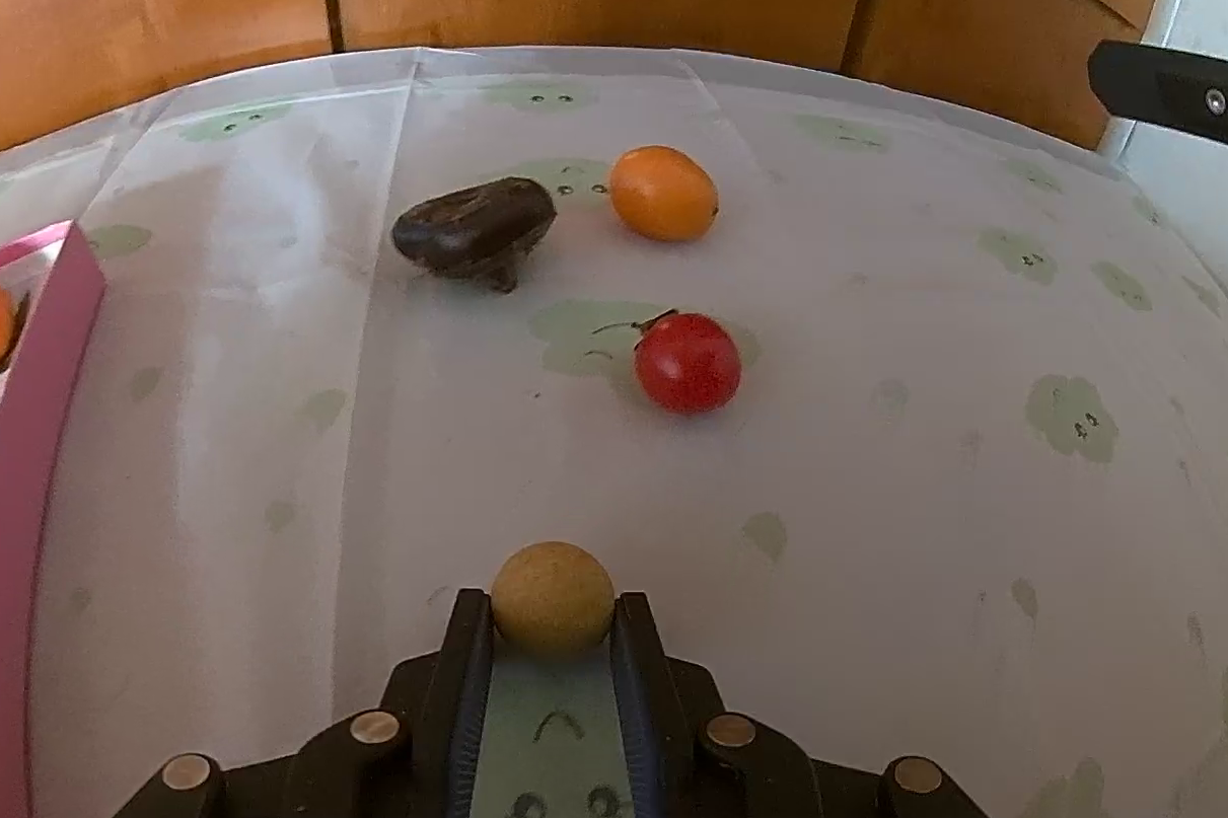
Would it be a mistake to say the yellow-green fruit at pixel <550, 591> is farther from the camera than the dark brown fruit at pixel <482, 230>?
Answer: yes
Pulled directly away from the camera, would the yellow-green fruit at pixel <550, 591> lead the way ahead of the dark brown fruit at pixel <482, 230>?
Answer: no
